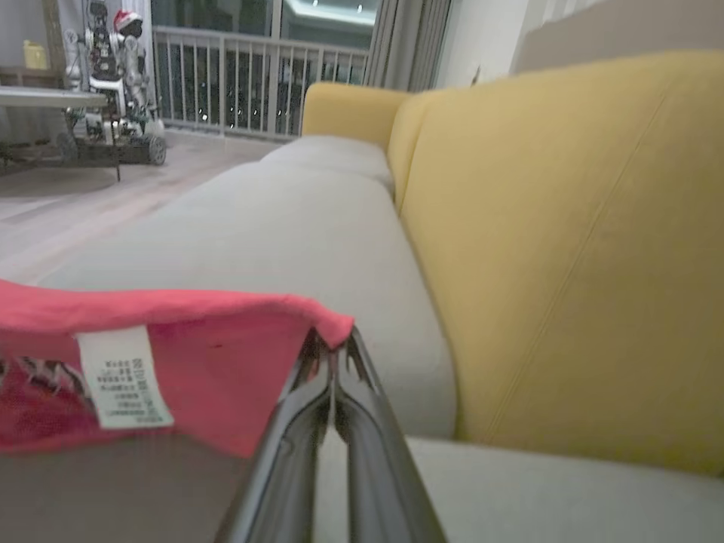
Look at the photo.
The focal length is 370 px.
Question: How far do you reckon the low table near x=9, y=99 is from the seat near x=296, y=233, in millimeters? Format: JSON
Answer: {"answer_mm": 1688}

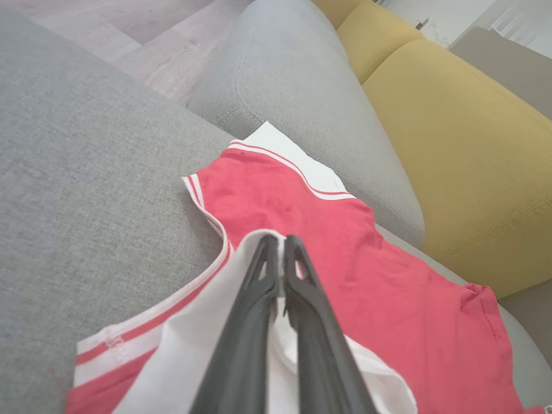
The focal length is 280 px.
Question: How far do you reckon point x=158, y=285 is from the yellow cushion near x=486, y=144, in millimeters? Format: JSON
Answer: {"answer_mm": 795}

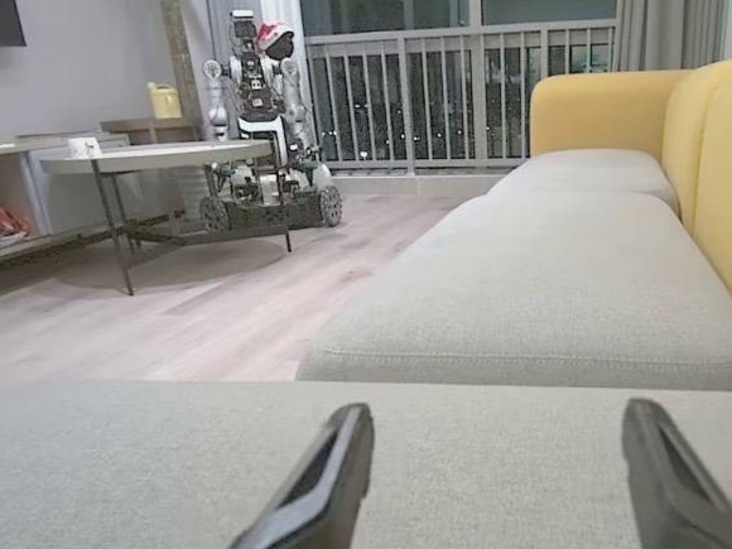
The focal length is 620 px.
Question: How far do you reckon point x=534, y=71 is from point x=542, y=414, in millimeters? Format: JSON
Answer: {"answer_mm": 3473}

